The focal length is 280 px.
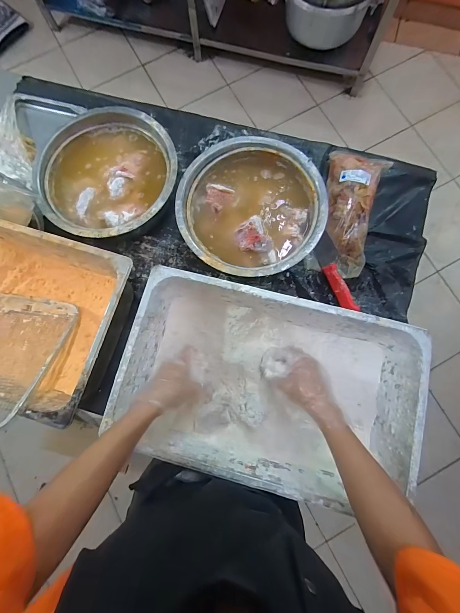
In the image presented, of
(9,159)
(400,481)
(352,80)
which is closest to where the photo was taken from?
(400,481)

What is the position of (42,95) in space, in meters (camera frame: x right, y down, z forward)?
(-0.513, -0.580, 0.773)

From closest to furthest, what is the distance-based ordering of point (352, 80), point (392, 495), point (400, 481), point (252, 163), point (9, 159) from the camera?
point (392, 495) → point (400, 481) → point (252, 163) → point (9, 159) → point (352, 80)

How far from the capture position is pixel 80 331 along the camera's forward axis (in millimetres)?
650

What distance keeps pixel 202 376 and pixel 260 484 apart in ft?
0.68

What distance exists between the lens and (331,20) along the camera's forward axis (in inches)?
55.60

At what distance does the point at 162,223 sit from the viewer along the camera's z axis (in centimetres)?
70.1

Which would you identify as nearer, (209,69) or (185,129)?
(185,129)

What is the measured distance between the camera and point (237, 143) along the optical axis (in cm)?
62.7

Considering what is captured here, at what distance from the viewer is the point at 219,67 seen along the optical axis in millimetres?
1730

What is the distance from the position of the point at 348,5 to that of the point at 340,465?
197.5 centimetres

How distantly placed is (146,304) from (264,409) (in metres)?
0.31

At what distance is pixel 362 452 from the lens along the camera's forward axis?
417mm

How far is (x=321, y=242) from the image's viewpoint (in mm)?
684

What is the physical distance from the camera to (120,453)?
0.39 m

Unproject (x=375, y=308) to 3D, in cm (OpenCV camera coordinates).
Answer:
(33.9, 0.5, 65.8)

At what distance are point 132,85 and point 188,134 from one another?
1.47 m

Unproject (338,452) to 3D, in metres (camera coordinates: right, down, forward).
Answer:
(0.167, 0.226, 0.435)

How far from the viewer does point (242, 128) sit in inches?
29.87

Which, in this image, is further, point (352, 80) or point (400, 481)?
point (352, 80)

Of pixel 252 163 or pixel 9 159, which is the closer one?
pixel 252 163

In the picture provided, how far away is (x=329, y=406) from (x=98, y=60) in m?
2.36

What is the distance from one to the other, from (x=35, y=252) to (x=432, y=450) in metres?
1.94
